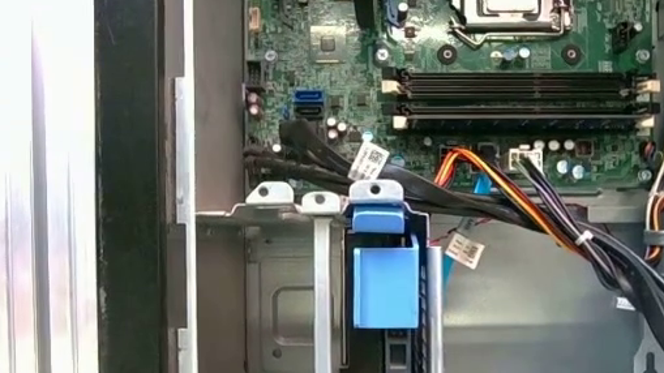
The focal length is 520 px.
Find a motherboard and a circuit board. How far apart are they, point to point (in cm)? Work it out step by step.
Motherboard: pixel (416, 38), depth ~ 30.6 cm
Circuit board: pixel (305, 38), depth ~ 30.5 cm
Gap across the image ~ 6.6 cm
Depth gap = 30.6 - 30.5 = 0.1 cm
Total distance = sqrt(gap across the image**2 + depth gap**2) = sqrt(6.6**2 + 0.1**2) = 6.6 cm
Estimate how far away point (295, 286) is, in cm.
31.9
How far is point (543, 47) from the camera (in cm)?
30.7
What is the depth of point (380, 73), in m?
0.306
